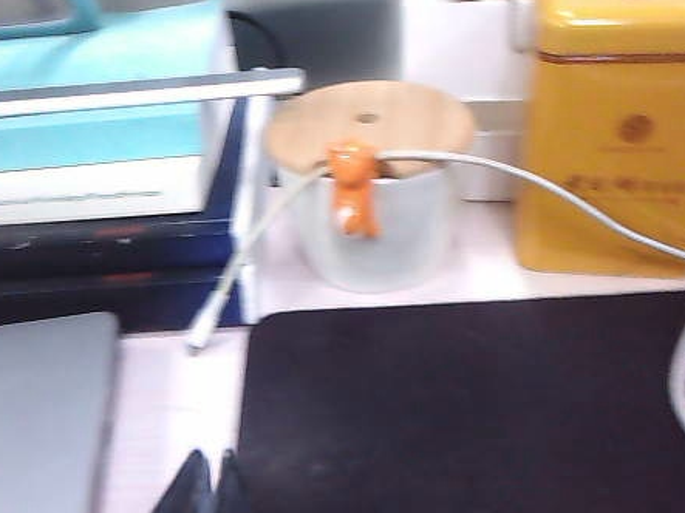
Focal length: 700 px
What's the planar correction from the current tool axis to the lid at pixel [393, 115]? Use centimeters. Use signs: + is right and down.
(5.8, 6.9)
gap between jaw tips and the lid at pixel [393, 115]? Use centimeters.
27.2
